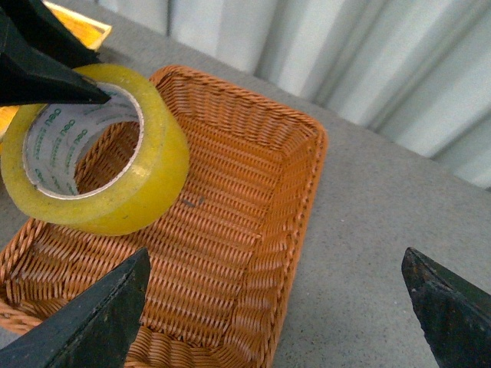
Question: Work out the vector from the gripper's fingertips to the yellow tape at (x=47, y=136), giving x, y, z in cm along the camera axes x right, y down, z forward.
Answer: [-14.4, -5.8, 10.8]

